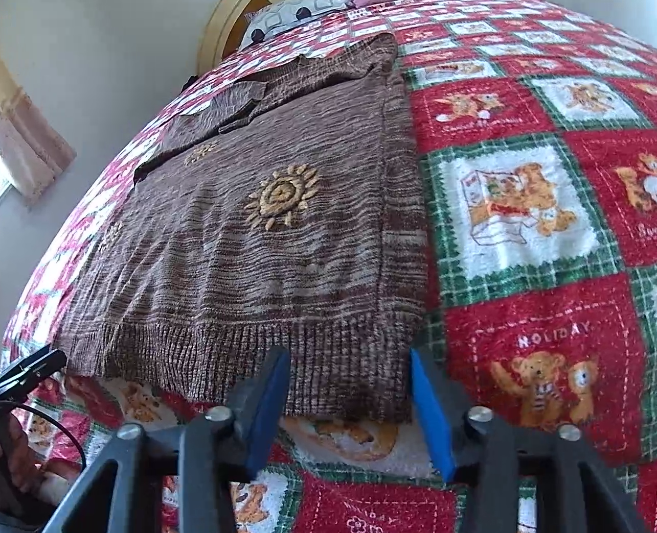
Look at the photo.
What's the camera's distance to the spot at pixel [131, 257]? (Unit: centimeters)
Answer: Approx. 25.1 cm
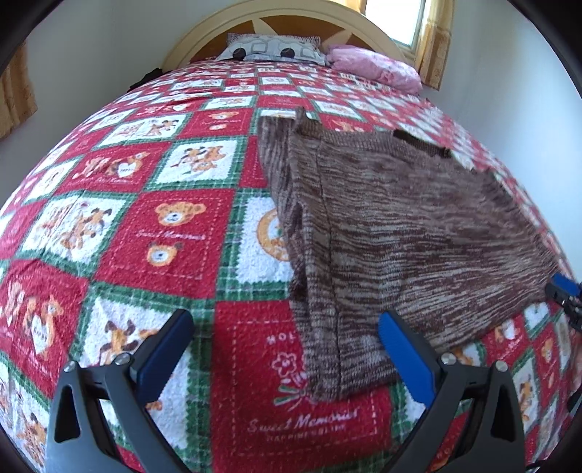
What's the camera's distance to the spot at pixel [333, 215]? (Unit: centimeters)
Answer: Approx. 14.1 cm
